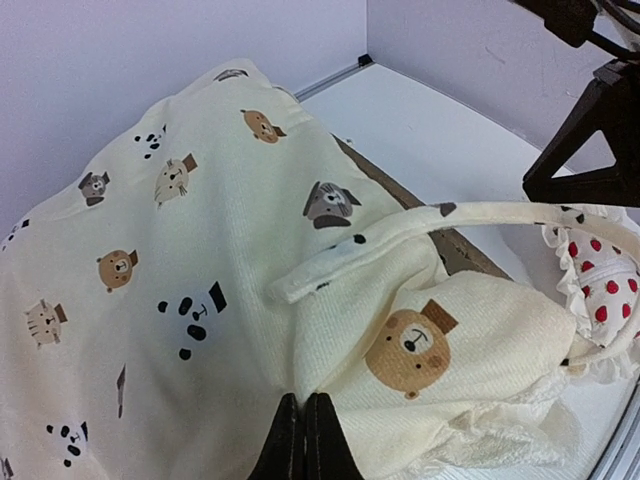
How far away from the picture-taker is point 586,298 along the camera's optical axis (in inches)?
11.75

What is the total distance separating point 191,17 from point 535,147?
60.3cm

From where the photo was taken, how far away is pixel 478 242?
404 mm

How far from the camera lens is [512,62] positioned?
458 millimetres

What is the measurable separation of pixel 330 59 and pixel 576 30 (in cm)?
63.3

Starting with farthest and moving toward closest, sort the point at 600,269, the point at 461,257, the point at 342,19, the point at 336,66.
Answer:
1. the point at 336,66
2. the point at 342,19
3. the point at 600,269
4. the point at 461,257

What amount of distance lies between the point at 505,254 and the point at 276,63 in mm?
504

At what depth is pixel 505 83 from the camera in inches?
19.52

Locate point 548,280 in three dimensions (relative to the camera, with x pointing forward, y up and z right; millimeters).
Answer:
(359, -59, 304)

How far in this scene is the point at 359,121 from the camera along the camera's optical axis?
56.2 centimetres

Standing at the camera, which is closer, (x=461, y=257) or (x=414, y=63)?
(x=461, y=257)

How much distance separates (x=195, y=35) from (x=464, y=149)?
0.461m

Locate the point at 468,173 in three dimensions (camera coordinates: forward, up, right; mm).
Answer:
(471, 92, 239)

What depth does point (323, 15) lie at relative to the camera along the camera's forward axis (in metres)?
0.571

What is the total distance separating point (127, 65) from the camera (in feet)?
1.310

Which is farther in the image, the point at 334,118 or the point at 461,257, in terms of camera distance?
the point at 334,118

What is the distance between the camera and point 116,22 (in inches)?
13.64
